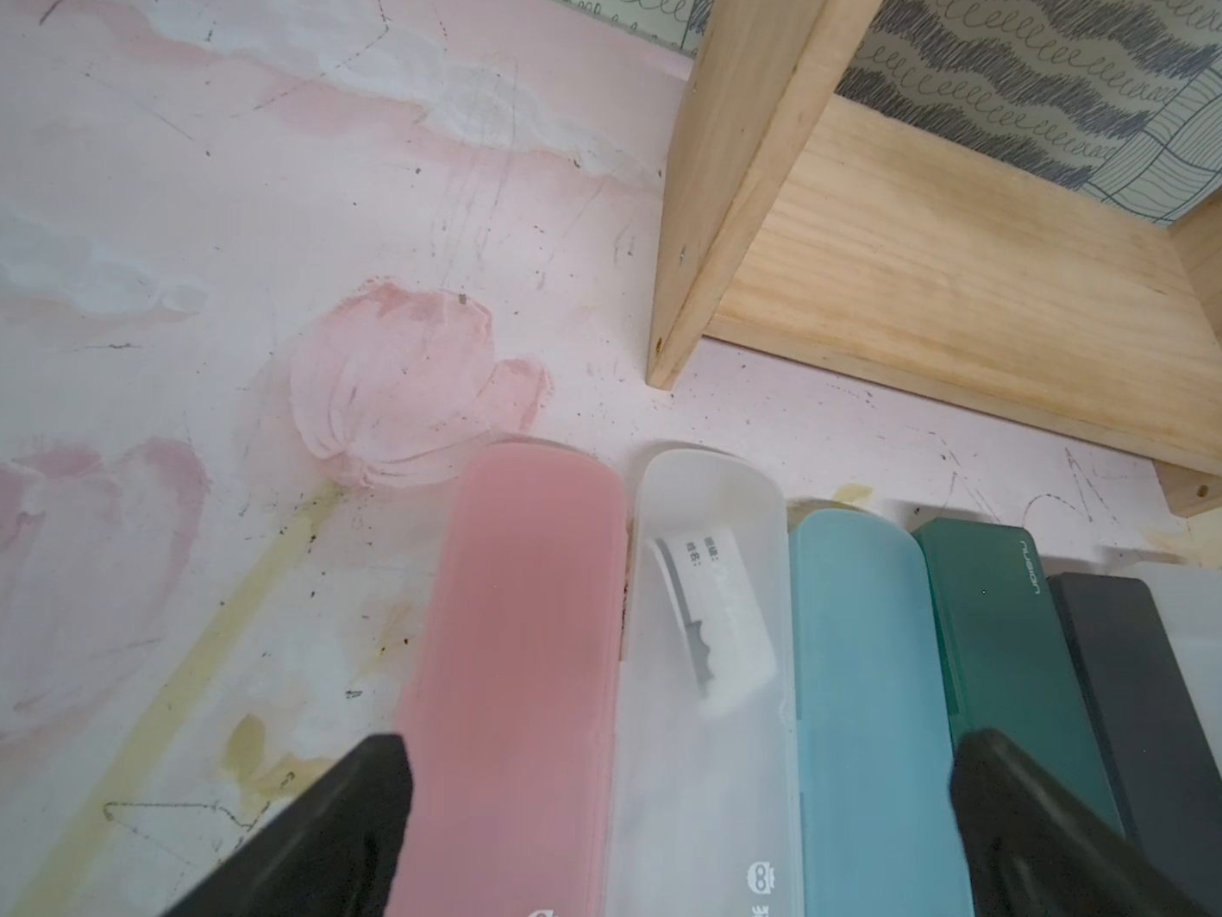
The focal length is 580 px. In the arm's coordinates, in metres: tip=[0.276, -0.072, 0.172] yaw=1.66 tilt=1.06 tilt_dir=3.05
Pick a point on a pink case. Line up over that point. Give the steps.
Pink case: at (511, 700)
Going straight down, the gripper lands at: (563, 798)
Error right in the picture ≈ -0.022 m
Error up in the picture ≈ 0.030 m
Picture right, in the arm's axes = (cos(yaw), sin(yaw)) = (cos(1.66), sin(1.66)) = (-0.089, 0.996)
Picture up, in the arm's axes = (-sin(yaw), cos(yaw)) = (-0.996, -0.089)
Move = error right × picture right + error up × picture up = -0.022 × (-0.089, 0.996) + 0.030 × (-0.996, -0.089) = (-0.028, -0.025) m
Goal = tip + move = (0.276, -0.072) + (-0.028, -0.025) = (0.248, -0.097) m
Length of the move = √((-0.028)² + (-0.025)²) = 0.038 m
Lined up before the move (within 0.02 m)? 0.038 ≥ 0.02, so no
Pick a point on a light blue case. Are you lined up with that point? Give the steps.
Light blue case: at (891, 908)
Going straight down, the gripper lands at: (563, 798)
Error right in the picture ≈ 0.130 m
Error up in the picture ≈ -0.034 m
Picture right, in the arm's axes = (cos(yaw), sin(yaw)) = (cos(1.66), sin(1.66)) = (-0.089, 0.996)
Picture up, in the arm's axes = (-sin(yaw), cos(yaw)) = (-0.996, -0.089)
Move = error right × picture right + error up × picture up = 0.130 × (-0.089, 0.996) + (-0.034) × (-0.996, -0.089) = (0.022, 0.133) m
Goal = tip + move = (0.276, -0.072) + (0.022, 0.133) = (0.298, 0.061) m
Length of the move = √(0.022² + 0.133²) = 0.135 m
Lined up (within 0.02 m)? 0.135 ≥ 0.02, so no
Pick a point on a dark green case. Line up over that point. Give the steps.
Dark green case: at (1005, 660)
Going straight down, the gripper lands at: (563, 798)
Error right in the picture ≈ 0.207 m
Error up in the picture ≈ 0.055 m
Picture right, in the arm's axes = (cos(yaw), sin(yaw)) = (cos(1.66), sin(1.66)) = (-0.089, 0.996)
Picture up, in the arm's axes = (-sin(yaw), cos(yaw)) = (-0.996, -0.089)
Move = error right × picture right + error up × picture up = 0.207 × (-0.089, 0.996) + 0.055 × (-0.996, -0.089) = (-0.073, 0.201) m
Goal = tip + move = (0.276, -0.072) + (-0.073, 0.201) = (0.203, 0.129) m
Length of the move = √((-0.073)² + 0.201²) = 0.214 m
Lined up before the move (within 0.02 m)? 0.214 ≥ 0.02, so no
